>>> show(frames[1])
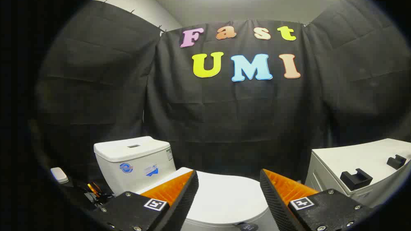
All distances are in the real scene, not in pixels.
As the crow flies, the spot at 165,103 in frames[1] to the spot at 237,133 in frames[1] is 73.3cm.
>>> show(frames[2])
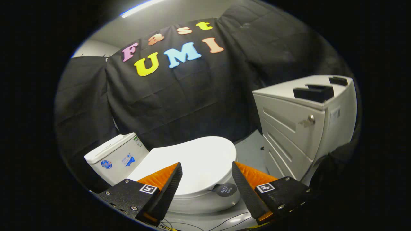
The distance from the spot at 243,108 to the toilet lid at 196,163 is 95.1cm.
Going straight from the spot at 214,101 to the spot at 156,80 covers 65.2cm.
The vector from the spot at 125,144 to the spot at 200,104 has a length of 78.0cm.
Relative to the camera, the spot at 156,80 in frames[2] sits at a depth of 90.6cm.
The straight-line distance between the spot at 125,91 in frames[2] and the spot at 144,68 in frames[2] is 36.4cm.
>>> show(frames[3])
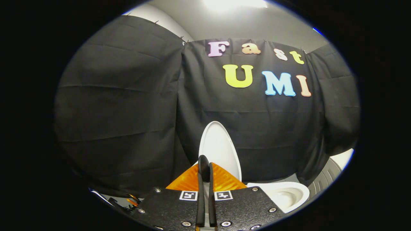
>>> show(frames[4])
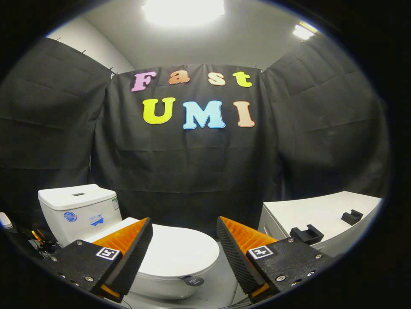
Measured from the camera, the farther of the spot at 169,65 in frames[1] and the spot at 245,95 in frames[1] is the spot at 169,65 in frames[1].
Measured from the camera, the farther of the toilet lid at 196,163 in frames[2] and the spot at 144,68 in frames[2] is the spot at 144,68 in frames[2].
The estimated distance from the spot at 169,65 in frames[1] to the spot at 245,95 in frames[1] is 83.3cm.
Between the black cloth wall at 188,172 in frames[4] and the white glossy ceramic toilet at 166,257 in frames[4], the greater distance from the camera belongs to the black cloth wall.
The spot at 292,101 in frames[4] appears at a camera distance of 100.3cm.
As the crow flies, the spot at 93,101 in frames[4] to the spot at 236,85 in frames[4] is 146.2cm.
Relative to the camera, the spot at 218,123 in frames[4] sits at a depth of 117.3cm.
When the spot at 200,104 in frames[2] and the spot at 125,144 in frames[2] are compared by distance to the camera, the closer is the spot at 125,144 in frames[2].
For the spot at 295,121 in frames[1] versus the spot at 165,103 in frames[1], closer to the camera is the spot at 295,121 in frames[1].
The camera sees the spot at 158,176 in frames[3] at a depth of 72.8cm.
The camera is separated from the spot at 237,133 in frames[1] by 107.3cm.
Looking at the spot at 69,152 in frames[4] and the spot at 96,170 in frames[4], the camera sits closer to the spot at 69,152 in frames[4].
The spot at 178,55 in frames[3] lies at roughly 94.4cm from the camera.
